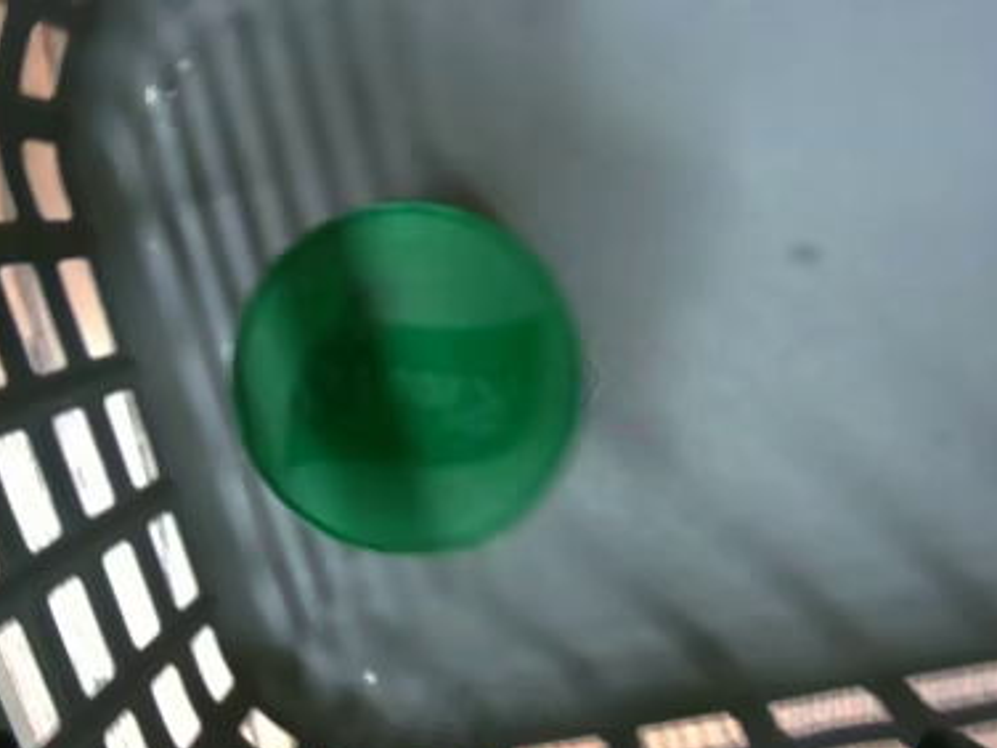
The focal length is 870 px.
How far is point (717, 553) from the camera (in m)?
0.245
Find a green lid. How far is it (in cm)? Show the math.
Position in the image: (407, 356)
Edges: (407, 202), (407, 550)
Size in pixels = 550 - 202 = 348 px
Physical size ≈ 6.3 cm
Distance from the camera = focal length · physical size / size in pixels = 870 · 6.3 / 348 = 15.8 cm
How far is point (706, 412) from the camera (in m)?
0.236
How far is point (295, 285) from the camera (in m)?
0.153
